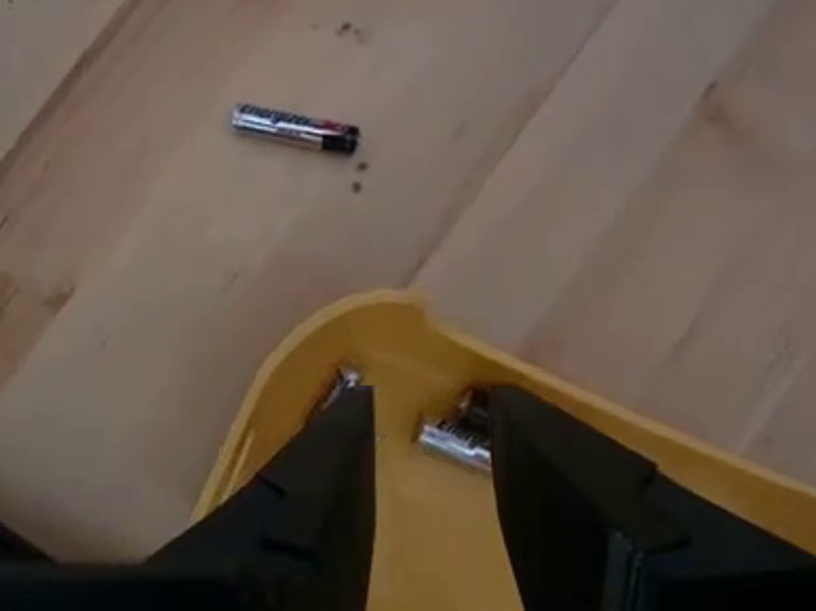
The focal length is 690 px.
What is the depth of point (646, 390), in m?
0.250
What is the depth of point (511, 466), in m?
0.092
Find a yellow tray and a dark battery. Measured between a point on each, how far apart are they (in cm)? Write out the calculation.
Yellow tray: at (443, 609), depth ≈ 24.2 cm
Dark battery: at (279, 125), depth ≈ 23.4 cm
Gap across the image ≈ 18.0 cm
Depth gap = 24.2 − 23.4 = 0.8 cm
Distance = √(gap across the image² + depth gap²) = √(18.0² + 0.8²) = 18.0 cm
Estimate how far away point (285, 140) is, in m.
0.238
